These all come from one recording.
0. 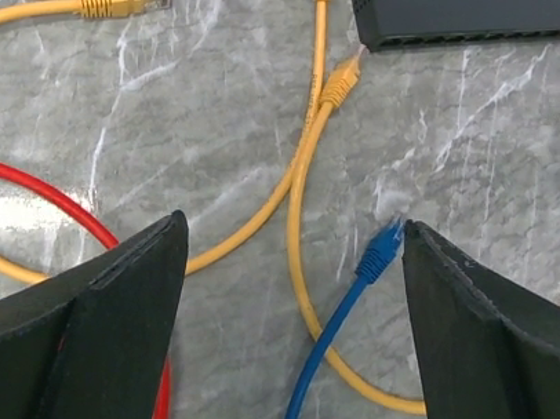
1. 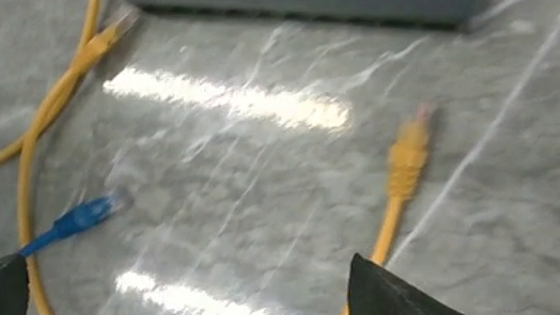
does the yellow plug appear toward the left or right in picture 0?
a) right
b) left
b

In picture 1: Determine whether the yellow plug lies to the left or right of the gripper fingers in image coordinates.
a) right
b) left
a

